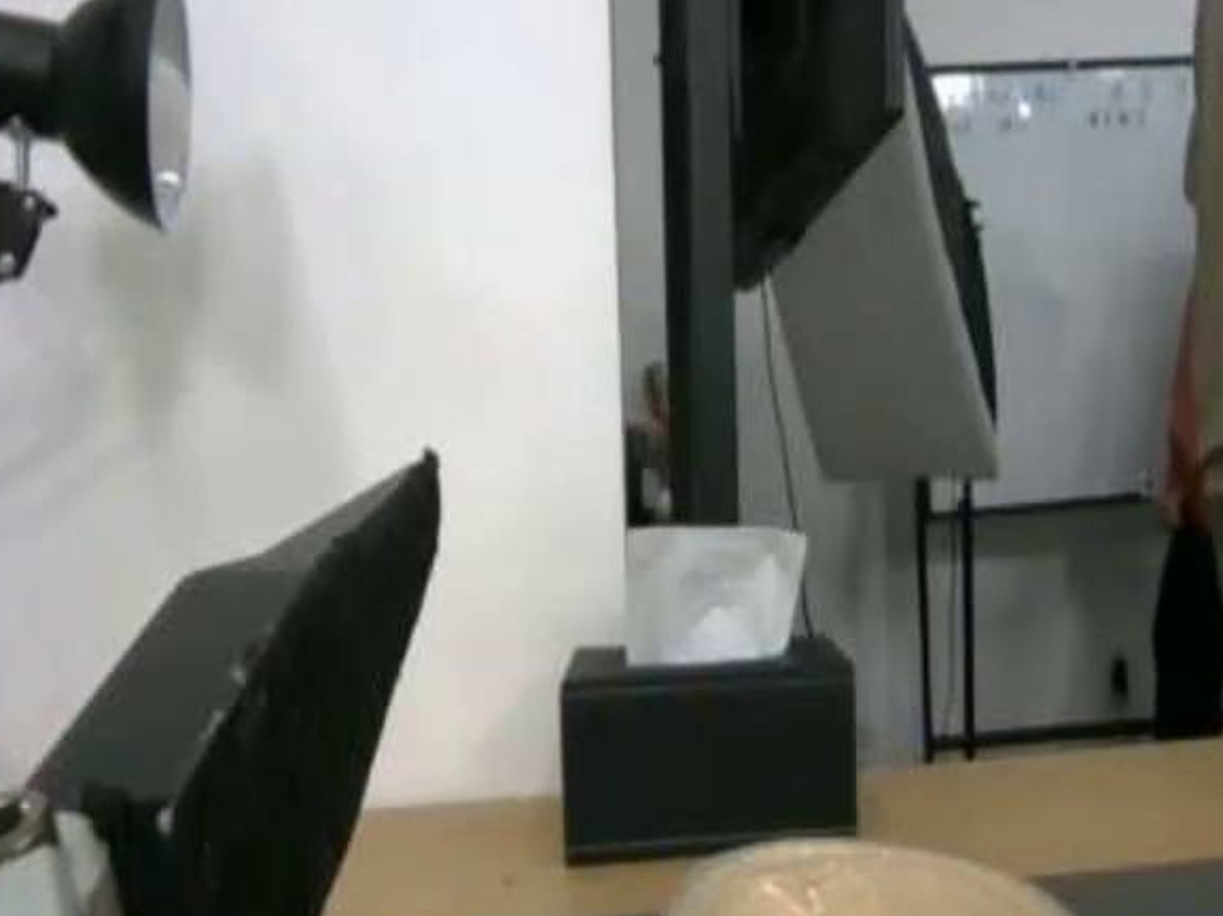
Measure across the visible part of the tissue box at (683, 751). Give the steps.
Physical size ≈ 19.7 cm
Edges: (563, 757), (853, 743)
Size in the image = √((853 − 563)² + (757 − 743)²) = 290 px
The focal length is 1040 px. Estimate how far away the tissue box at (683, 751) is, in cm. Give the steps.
Depth = focal length × physical size ÷ size in the image = 1040 × 19.7 ÷ 290 = 70.6 cm
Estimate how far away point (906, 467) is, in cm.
210.3
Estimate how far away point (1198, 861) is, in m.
0.667
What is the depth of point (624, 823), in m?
0.700
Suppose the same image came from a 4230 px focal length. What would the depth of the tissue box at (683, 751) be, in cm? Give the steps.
Depth = focal length × physical size ÷ size in the image = 4230 × 19.7 ÷ 290 = 287.3 cm
